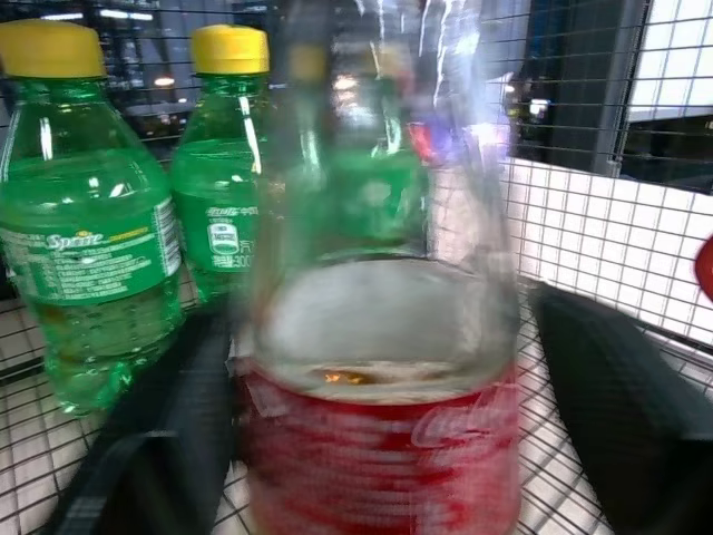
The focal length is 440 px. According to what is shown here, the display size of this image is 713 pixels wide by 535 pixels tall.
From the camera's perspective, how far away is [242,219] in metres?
0.179

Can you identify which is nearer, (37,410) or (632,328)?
(632,328)

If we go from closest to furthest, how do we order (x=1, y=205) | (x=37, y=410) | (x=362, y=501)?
(x=362, y=501), (x=1, y=205), (x=37, y=410)

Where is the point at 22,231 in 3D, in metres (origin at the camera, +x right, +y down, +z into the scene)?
(-0.115, -0.013, 0.150)

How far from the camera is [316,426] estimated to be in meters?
0.071

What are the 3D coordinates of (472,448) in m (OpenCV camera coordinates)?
(0.019, 0.029, 0.070)

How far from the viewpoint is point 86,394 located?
18.5 centimetres

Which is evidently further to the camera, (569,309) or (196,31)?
(196,31)

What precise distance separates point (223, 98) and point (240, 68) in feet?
0.046

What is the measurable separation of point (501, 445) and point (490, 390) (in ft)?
0.034

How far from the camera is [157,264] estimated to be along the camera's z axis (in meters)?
0.174

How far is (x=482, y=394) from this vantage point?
0.072m

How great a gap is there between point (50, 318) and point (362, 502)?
15.4cm

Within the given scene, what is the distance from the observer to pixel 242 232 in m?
0.181

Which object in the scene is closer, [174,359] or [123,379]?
[174,359]

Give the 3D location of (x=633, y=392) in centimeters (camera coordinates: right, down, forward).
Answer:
(4.0, 1.8, 6.3)

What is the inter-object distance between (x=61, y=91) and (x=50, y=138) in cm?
1.7

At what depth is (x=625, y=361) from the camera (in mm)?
66

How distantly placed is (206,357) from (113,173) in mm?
118

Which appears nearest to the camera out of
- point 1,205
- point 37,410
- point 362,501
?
point 362,501

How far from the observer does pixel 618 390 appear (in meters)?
0.065

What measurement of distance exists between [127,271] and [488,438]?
0.144 meters

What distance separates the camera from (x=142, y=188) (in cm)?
16.7
